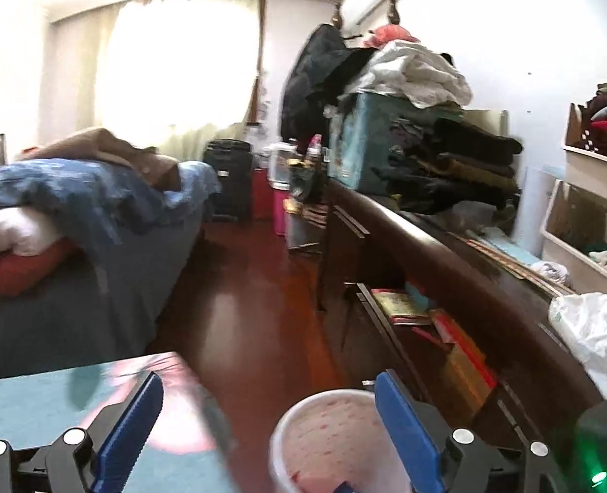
### Can you tell if the bin at (321, 451) is closer to the camera than the point at (210, 43)?
Yes

### Give the depth of the point at (172, 449) relative to the camera.
0.205 m

### How far away from the viewer does the point at (119, 67) sit?
2.216 m

### How far is the point at (119, 67) to the bin at (321, 451)?
3.366 m

### What's the depth of the point at (149, 326) in this frame?
0.831 m

### Which has the larger distance to the camera, the point at (343, 374) or the point at (66, 129)?
The point at (66, 129)

